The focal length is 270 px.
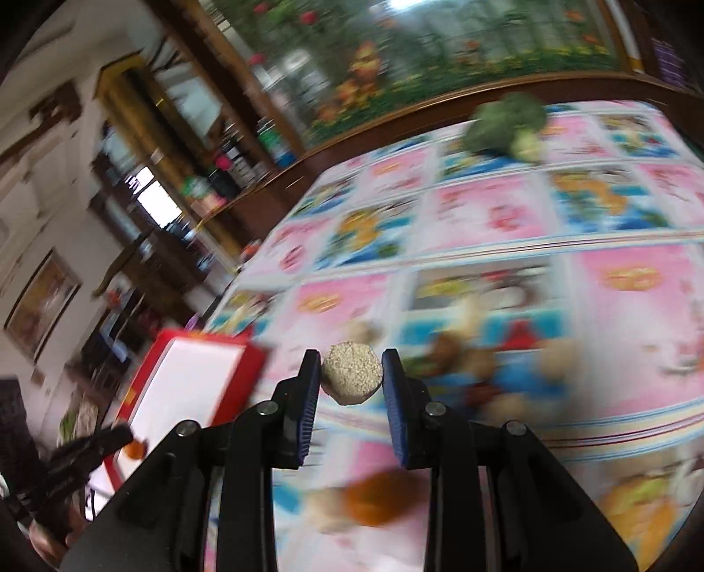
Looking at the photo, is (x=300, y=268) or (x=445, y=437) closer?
(x=445, y=437)

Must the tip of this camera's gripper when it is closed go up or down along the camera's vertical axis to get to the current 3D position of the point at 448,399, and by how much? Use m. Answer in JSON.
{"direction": "down", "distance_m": 0.029}

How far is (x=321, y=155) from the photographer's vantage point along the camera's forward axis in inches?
51.23

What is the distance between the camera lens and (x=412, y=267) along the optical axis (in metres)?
0.244

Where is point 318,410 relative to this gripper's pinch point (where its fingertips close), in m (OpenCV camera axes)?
(-0.024, 0.054, 0.059)

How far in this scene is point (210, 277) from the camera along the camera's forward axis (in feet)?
10.803

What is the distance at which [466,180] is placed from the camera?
0.302 meters

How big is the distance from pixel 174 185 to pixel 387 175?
208.8 centimetres

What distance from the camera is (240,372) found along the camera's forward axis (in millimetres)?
228

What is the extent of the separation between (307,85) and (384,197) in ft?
3.835

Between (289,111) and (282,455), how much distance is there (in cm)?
157.2

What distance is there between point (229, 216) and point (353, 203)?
192.5cm

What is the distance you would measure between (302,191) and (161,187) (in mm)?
1429

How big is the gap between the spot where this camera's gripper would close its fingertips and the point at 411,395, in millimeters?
46

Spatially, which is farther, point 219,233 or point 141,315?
point 141,315

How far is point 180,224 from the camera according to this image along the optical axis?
3.342m

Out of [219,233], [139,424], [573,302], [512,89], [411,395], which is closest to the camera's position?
[411,395]

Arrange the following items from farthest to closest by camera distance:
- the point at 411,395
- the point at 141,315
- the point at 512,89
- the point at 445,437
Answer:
the point at 141,315
the point at 512,89
the point at 411,395
the point at 445,437

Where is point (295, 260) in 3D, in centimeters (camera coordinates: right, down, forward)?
(-7.7, -4.3, 38.4)

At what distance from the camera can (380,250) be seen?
292mm

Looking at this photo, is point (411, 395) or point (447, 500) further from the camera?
point (411, 395)

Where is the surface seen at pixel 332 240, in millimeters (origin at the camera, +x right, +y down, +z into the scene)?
(-23, -68, 366)

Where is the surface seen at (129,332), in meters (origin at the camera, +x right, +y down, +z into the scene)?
(-3.135, 0.607, 2.888)

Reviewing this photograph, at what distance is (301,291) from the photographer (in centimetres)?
31.8

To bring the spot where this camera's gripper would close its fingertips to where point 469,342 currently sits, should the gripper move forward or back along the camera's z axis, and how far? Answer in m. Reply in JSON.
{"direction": "forward", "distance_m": 0.035}

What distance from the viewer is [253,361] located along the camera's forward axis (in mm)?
245

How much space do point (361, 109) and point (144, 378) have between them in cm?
132.1
